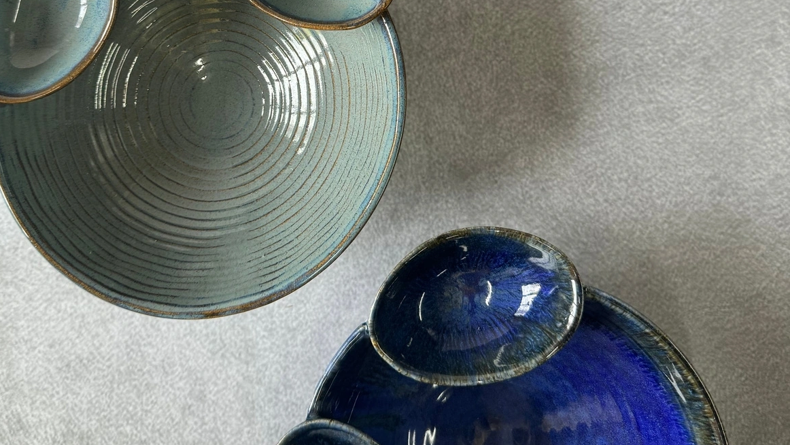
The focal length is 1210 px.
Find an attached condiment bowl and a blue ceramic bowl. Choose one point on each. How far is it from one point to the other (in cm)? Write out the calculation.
Attached condiment bowl: at (475, 306), depth: about 66.4 cm
Blue ceramic bowl: at (202, 136), depth: about 70.4 cm
Difference in the image plane: about 18.0 cm
Depth difference = 70.4 - 66.4 = 4.0 cm
Straight-line distance = sqrt(difference in the image plane^2 + depth difference^2) = sqrt(18.0^2 + 4.0^2) = 18.4 cm
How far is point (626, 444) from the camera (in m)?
0.667
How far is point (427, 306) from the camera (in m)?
0.662
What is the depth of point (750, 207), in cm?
72.1
